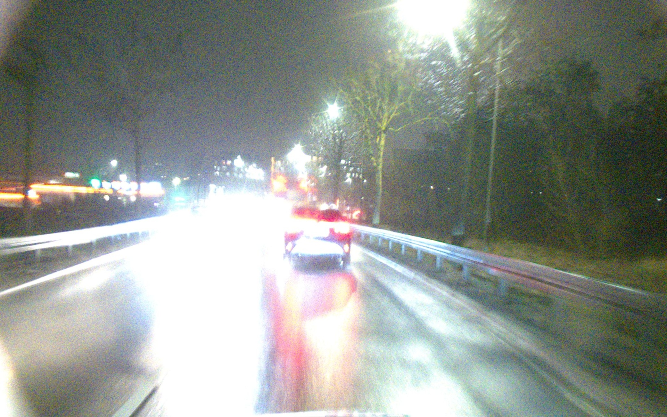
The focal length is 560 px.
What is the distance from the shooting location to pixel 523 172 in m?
35.2

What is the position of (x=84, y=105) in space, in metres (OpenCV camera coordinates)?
(-11.04, -4.13, 24.30)

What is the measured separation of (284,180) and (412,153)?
13.1 metres

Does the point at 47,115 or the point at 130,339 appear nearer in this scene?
the point at 130,339

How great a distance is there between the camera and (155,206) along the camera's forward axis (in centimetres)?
5139

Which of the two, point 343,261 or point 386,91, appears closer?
point 343,261

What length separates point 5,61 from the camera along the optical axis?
47.2 feet

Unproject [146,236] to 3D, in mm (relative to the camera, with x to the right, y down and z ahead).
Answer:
(-8357, 1300, 24313)

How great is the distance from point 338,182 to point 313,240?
83.1 ft

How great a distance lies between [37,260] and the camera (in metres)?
14.0

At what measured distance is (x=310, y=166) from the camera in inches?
1973

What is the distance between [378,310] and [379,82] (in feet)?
57.8

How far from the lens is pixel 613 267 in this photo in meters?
15.6

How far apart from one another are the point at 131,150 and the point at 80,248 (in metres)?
8.26

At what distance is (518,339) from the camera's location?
6.51 meters

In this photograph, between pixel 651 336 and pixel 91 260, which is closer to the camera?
pixel 651 336

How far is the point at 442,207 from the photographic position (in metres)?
42.8

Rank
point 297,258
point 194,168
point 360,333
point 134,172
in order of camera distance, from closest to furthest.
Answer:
point 360,333, point 297,258, point 134,172, point 194,168

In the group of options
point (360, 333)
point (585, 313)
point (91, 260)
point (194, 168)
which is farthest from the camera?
point (194, 168)

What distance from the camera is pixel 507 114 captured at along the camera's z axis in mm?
16537

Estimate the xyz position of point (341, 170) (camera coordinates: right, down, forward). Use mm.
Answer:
(184, -2301, 38599)

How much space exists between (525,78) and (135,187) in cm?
1754

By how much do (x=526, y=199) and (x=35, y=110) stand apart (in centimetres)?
2811
